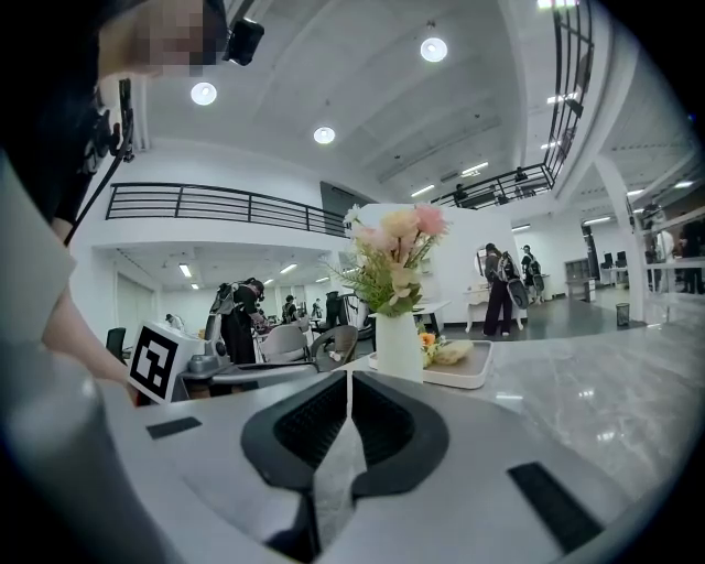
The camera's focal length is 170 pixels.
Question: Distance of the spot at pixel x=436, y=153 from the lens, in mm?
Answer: Maybe 3959 mm.

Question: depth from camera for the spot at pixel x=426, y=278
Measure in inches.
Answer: Around 132.9 in.

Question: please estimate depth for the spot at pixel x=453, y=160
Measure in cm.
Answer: Its depth is about 408.1 cm.

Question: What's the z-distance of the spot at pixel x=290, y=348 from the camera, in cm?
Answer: Maybe 146.2 cm.

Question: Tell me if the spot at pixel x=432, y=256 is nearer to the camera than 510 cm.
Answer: yep

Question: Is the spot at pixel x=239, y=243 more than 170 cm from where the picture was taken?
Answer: yep

